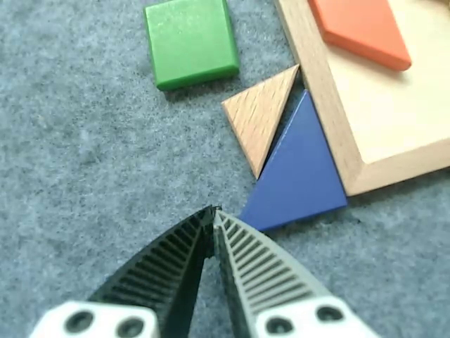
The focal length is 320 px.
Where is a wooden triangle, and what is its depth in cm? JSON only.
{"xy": [254, 110], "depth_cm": 12.5}
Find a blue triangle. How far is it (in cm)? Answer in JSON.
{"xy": [299, 186], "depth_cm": 12.0}
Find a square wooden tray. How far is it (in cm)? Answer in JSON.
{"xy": [384, 117], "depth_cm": 12.3}
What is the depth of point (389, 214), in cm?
12.4
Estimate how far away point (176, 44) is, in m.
0.130
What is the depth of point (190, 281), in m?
0.099
